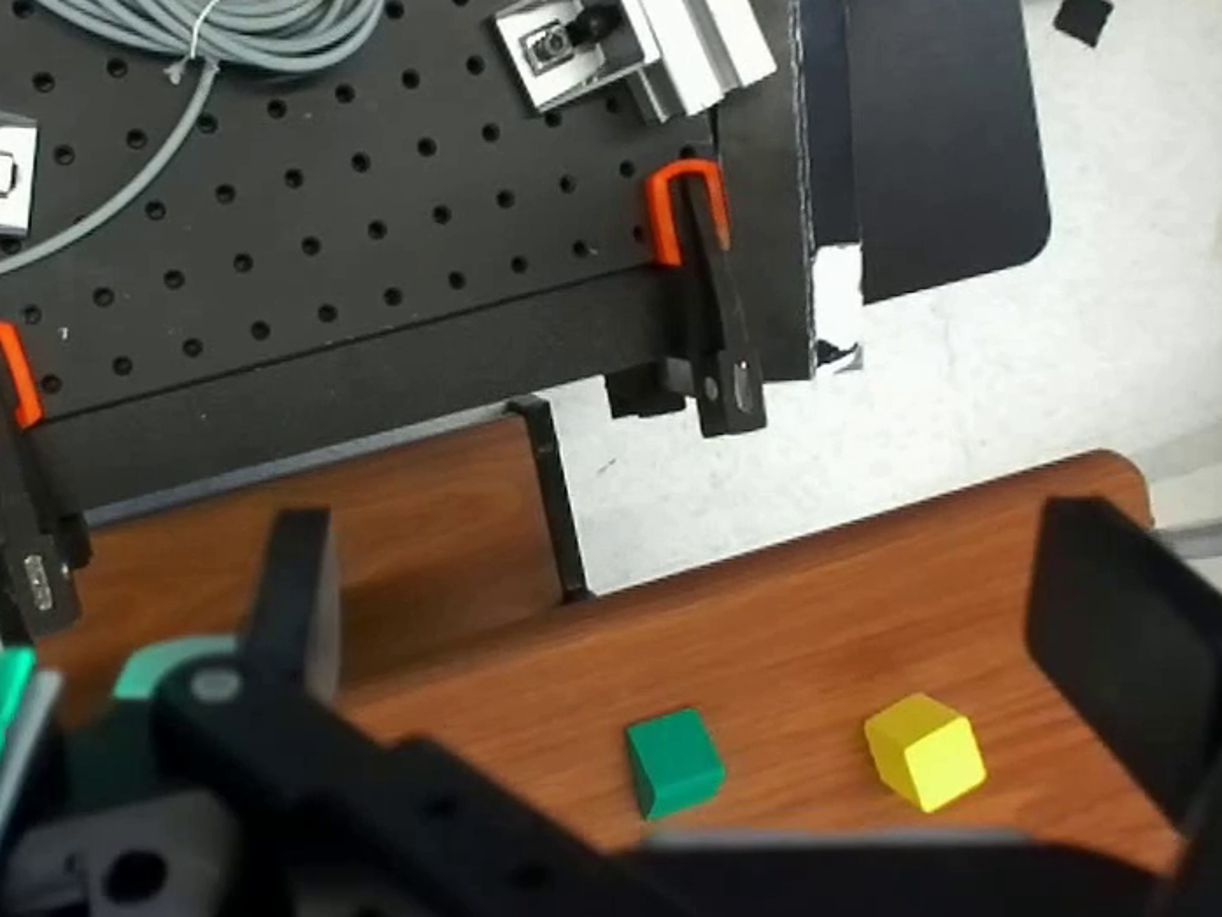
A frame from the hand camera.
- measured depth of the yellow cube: 49.1 cm
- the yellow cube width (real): 4.2 cm
